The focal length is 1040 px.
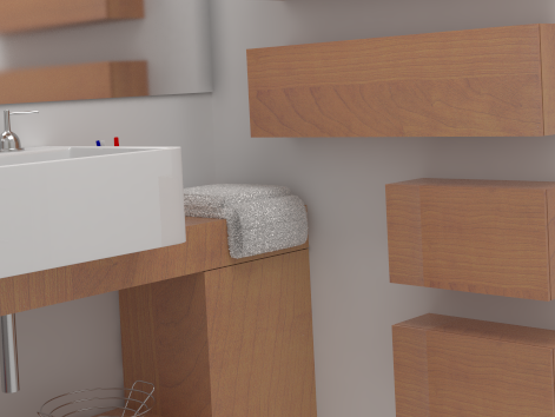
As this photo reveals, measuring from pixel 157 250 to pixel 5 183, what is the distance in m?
0.63

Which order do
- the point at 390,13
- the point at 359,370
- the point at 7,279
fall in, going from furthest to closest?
the point at 359,370
the point at 390,13
the point at 7,279

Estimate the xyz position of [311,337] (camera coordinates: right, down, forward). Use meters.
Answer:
(0.09, 0.37, 3.04)

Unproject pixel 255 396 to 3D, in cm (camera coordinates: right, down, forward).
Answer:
(-6, 50, 287)

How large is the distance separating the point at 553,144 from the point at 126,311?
1233 millimetres

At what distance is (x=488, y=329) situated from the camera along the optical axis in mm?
2576

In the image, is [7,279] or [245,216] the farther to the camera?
[245,216]

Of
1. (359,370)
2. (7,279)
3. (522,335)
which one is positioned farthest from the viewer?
(359,370)

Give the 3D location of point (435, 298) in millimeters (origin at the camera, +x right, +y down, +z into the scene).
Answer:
(401, 228, 2753)

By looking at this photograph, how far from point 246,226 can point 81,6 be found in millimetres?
751

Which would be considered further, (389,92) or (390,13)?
(390,13)

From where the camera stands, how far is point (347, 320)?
2955 millimetres

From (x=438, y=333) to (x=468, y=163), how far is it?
43 centimetres

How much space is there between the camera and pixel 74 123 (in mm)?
2808

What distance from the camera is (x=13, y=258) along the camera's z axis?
204 centimetres

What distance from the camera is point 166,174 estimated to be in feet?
7.66

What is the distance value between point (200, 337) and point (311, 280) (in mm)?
426

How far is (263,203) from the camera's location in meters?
2.85

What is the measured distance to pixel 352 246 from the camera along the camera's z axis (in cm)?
291

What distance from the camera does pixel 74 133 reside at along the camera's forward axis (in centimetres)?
281

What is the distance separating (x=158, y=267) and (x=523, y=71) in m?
0.98

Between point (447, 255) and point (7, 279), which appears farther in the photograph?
point (447, 255)

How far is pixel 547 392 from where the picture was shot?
7.85 ft
